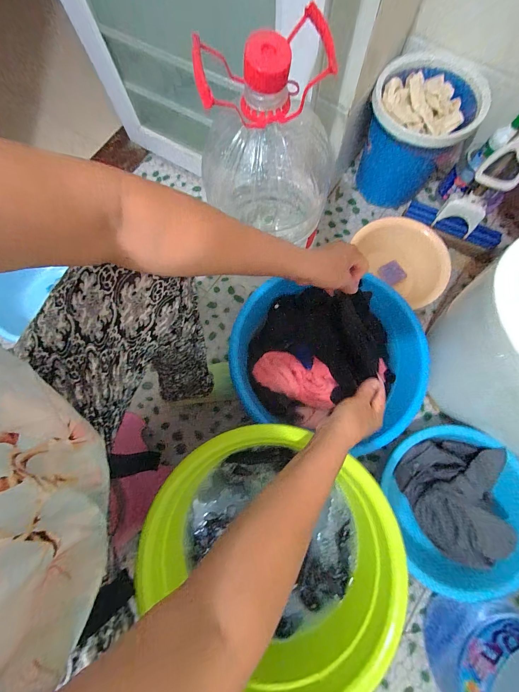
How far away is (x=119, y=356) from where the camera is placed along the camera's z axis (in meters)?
0.356

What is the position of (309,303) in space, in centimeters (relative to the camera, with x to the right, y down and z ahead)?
(12.6, -10.7, 68.9)

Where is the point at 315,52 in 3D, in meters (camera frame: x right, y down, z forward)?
(0.085, -0.447, 0.421)

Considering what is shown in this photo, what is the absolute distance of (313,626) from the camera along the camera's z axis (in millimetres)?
464

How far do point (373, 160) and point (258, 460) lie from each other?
0.875 m

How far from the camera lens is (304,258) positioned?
0.341 meters

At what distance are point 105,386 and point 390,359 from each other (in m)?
0.584

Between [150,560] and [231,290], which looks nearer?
[150,560]

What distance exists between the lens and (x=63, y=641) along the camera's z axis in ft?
0.801

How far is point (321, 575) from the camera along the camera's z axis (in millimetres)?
482

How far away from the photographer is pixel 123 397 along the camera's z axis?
1.300 feet

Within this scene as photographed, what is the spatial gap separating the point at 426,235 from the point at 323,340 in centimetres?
41.2

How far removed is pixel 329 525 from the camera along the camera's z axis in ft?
1.630

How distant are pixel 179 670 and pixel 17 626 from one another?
0.116 meters

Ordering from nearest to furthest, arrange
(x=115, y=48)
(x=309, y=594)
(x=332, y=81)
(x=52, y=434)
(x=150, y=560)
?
1. (x=52, y=434)
2. (x=150, y=560)
3. (x=309, y=594)
4. (x=332, y=81)
5. (x=115, y=48)

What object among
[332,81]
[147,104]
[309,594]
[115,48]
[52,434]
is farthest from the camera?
[147,104]

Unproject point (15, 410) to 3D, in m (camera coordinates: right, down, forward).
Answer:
(-0.189, 0.050, 0.214)

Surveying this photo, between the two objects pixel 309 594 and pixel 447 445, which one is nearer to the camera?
pixel 309 594

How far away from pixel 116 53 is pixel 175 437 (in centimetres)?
99.8

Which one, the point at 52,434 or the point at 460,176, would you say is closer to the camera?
the point at 52,434

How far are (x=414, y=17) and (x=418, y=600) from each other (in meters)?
1.437

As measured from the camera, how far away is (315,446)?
346mm

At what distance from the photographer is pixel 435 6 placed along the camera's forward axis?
26.85 inches
